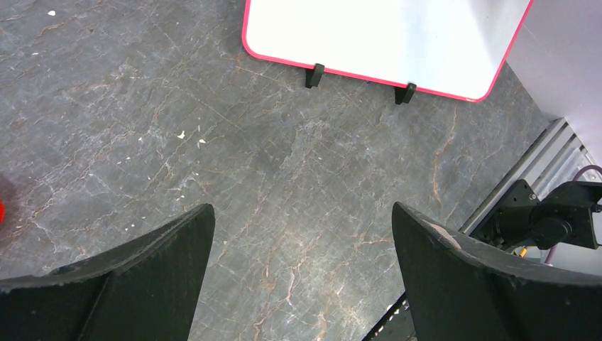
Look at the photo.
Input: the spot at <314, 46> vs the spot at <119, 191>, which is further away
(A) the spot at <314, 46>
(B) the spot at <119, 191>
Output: A
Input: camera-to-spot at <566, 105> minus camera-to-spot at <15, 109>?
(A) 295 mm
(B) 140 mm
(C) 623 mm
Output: A
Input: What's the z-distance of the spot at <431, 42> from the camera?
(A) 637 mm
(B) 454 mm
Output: B
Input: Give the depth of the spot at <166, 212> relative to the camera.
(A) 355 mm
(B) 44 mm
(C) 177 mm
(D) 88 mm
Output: A
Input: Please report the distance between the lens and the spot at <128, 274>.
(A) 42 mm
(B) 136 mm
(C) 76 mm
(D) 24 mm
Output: C
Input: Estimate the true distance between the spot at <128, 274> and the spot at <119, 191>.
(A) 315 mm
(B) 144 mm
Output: A
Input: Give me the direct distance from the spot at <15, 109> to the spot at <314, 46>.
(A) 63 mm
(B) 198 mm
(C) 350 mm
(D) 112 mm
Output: C
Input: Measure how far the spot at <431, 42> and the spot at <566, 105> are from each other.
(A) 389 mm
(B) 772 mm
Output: A
